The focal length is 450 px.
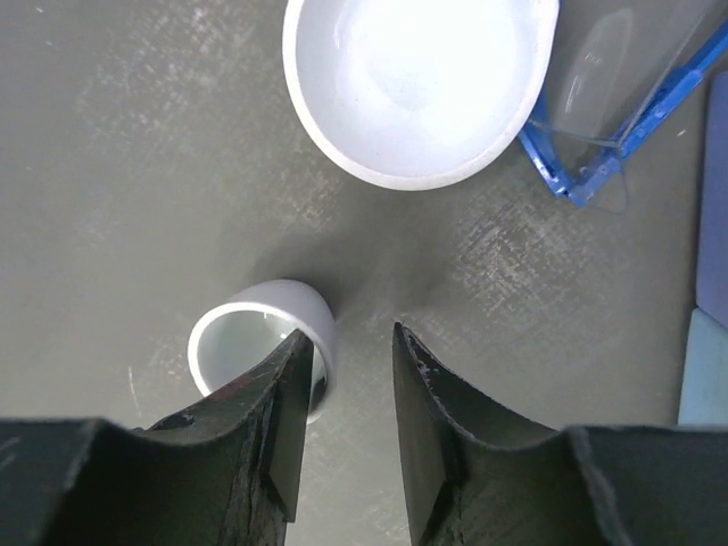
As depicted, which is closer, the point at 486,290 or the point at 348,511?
the point at 486,290

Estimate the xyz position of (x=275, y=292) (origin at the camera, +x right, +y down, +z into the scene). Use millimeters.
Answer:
(-27, 5, 137)

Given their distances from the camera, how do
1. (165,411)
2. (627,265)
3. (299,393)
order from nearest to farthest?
(299,393) < (627,265) < (165,411)

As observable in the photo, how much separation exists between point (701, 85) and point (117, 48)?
0.174m

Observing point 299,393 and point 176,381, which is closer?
point 299,393

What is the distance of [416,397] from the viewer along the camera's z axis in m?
0.093

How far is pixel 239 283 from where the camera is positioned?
16.5 centimetres

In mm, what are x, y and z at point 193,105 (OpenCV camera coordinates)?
(-54, -55, 142)

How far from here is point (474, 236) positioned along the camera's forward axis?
0.487 feet

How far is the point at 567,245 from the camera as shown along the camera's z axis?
0.479 feet

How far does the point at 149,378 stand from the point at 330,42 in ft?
0.491

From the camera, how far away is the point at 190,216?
0.157 meters

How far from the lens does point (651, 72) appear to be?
12.4cm

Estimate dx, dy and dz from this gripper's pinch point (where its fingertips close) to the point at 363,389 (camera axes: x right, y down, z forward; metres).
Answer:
(0.003, 0.025, 0.028)

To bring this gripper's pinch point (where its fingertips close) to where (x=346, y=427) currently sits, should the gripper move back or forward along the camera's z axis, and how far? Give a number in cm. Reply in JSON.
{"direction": "forward", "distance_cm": 3.6}

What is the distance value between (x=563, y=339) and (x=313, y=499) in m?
0.132

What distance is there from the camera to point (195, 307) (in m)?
0.171

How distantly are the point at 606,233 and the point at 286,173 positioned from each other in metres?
0.106

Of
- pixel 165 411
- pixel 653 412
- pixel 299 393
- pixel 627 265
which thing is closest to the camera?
pixel 299 393

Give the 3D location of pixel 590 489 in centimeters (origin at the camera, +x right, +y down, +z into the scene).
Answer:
(1.7, 1.6, 3.2)

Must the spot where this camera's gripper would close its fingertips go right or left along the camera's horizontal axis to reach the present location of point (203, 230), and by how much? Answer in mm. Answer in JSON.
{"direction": "left", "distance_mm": 53}

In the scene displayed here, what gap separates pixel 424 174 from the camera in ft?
0.396

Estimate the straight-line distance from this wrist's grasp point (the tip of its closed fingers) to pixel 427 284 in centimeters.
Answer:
3.2

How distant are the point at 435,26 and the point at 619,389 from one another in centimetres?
14.1

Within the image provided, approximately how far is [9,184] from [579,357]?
21.6 cm

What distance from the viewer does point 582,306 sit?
15.4cm

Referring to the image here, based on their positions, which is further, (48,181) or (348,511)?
(348,511)
